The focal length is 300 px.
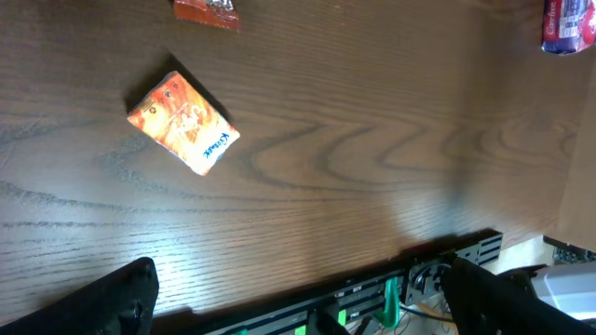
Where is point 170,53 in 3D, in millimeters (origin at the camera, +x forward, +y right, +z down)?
(252, -108, -96)

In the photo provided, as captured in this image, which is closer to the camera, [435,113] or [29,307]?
[29,307]

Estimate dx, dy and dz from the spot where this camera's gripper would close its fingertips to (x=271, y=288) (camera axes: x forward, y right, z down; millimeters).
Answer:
(260, -33, 107)

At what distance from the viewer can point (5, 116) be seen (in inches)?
8.13

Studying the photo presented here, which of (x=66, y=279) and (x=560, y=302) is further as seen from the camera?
(x=560, y=302)

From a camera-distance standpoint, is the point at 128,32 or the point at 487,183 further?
the point at 487,183

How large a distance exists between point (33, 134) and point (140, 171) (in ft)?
0.25

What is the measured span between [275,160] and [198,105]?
0.11m

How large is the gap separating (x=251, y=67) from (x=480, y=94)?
0.41m

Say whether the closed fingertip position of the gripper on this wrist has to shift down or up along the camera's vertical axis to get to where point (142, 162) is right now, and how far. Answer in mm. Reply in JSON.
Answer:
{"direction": "up", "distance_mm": 39}

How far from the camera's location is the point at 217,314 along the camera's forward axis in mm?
325

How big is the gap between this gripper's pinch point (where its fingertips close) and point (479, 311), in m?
0.05

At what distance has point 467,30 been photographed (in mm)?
452

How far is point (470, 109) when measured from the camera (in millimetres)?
499

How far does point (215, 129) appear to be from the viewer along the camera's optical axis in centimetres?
25.2

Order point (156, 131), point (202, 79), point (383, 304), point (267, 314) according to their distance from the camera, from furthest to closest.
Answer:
1. point (383, 304)
2. point (267, 314)
3. point (202, 79)
4. point (156, 131)

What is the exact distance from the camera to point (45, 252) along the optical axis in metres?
0.23

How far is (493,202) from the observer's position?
60.6cm

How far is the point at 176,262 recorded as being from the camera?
29.0cm

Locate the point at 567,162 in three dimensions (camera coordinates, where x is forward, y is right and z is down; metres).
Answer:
(0.782, 0.700, -0.016)

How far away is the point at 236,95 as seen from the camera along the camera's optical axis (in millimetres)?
288

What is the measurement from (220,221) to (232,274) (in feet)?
0.21

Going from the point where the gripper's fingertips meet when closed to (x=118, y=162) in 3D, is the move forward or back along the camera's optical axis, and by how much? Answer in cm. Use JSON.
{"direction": "forward", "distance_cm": 15.2}

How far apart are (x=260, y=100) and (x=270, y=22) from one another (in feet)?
0.25

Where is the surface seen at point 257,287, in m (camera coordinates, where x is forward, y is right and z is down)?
(0.345, -0.049, 0.136)

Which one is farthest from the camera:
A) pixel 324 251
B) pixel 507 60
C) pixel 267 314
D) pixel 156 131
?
pixel 507 60

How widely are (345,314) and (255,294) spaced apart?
0.453 ft
